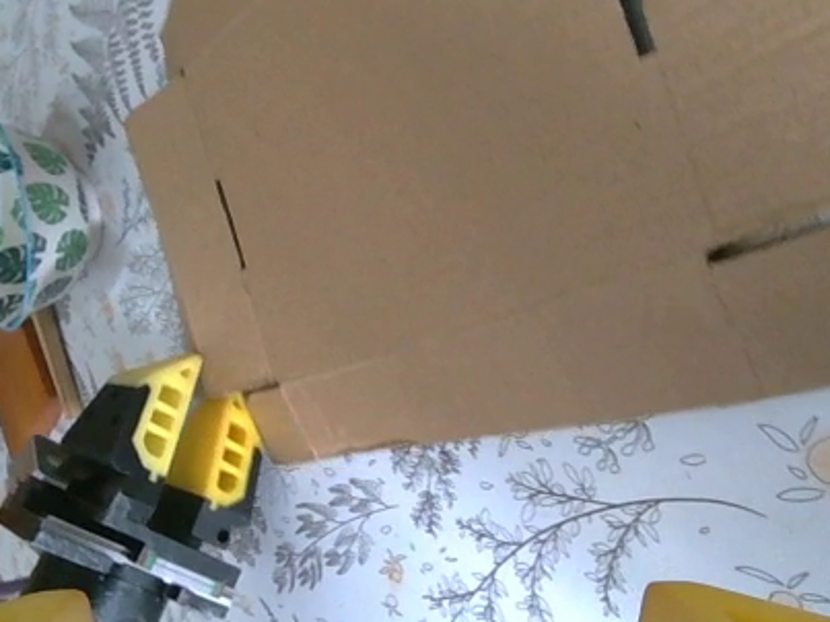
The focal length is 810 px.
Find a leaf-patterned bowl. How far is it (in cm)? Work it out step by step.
Location: (29, 211)
Opposite edges: (21, 133), (34, 310)
Apparent size = √((34 − 21)² + (310 − 133)²) = 177 px
Real size ≈ 9.4 cm
Depth = focal length × real size / apparent size = 810 × 9.4 / 177 = 43.0 cm
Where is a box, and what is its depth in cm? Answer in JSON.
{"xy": [520, 124], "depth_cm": 22.2}
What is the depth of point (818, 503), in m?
0.19
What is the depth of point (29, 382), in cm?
55.9
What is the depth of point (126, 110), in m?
0.42
